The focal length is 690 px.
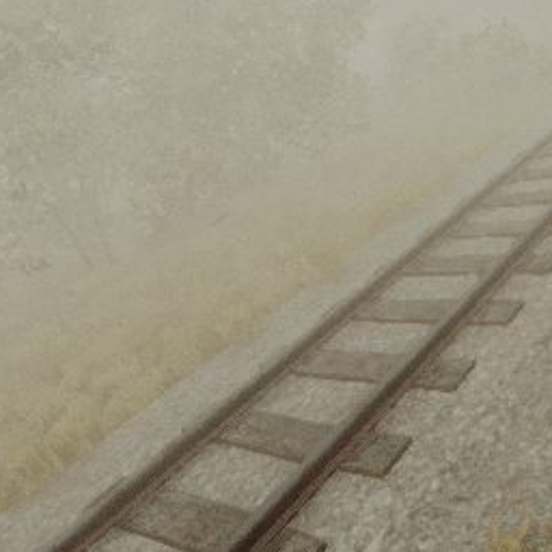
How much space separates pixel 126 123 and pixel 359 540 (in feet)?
44.8

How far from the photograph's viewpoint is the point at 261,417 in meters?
6.79

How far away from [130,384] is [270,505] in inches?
177

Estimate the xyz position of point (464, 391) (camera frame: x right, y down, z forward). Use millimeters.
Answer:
(1570, 924, 5847)

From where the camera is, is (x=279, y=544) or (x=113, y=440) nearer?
(x=279, y=544)

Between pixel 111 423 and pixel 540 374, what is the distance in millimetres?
4930

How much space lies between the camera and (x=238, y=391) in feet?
23.1

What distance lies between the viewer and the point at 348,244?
1121cm

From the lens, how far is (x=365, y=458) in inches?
219

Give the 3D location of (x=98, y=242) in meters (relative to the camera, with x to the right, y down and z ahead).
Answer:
(-3.76, -0.91, 16.56)

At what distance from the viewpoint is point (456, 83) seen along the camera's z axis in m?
22.7

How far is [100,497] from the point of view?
675 centimetres

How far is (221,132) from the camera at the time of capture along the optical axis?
673 inches

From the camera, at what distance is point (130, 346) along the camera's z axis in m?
11.4

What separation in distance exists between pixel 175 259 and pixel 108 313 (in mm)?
2164

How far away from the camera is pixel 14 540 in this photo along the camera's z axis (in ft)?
23.6

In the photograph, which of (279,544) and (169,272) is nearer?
(279,544)

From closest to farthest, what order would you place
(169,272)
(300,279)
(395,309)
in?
(395,309), (300,279), (169,272)

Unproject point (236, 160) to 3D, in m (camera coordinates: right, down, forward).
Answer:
(-0.94, -2.89, 17.35)

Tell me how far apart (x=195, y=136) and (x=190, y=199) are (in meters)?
1.65

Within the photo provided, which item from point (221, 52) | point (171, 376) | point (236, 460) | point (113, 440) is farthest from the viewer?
point (221, 52)

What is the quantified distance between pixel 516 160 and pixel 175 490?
271 inches

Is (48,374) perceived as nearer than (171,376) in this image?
No
